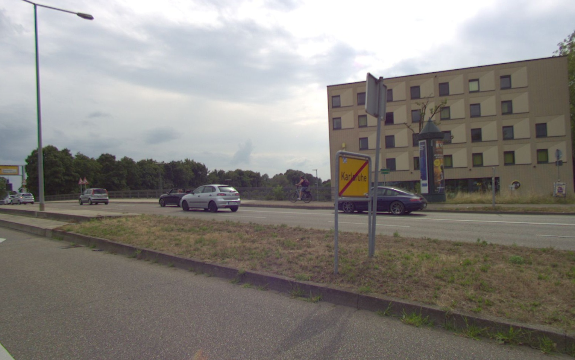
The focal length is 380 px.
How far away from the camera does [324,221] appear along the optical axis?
14983mm

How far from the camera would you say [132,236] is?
970cm

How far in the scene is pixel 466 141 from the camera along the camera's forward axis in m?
43.9

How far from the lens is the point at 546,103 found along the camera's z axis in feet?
137

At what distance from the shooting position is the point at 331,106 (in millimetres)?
48454

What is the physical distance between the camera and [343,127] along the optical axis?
47.9 m

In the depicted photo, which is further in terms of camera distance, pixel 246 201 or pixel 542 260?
pixel 246 201

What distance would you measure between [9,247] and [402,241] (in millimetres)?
10361

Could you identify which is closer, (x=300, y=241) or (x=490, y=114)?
(x=300, y=241)

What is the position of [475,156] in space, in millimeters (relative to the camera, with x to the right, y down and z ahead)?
(21313, -2618, 43793)

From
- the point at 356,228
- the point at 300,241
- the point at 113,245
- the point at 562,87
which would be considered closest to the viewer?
the point at 300,241

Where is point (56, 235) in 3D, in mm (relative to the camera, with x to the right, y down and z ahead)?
(-7262, 1683, 11421)

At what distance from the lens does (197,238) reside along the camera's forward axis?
897 centimetres

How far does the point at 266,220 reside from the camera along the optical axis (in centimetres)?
1519

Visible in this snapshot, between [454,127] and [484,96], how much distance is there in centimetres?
451

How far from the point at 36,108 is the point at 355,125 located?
3639 centimetres

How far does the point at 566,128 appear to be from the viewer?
41.3 m

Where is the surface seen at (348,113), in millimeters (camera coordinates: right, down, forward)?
(7595, -8070, 47772)

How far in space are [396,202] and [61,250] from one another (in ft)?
43.0

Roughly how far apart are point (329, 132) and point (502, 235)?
3891 centimetres

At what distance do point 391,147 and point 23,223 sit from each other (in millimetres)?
44479

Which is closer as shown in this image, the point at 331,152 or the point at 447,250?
the point at 447,250

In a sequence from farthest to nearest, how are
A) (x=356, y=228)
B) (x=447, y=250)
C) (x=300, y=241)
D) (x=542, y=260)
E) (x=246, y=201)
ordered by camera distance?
(x=246, y=201), (x=356, y=228), (x=300, y=241), (x=447, y=250), (x=542, y=260)
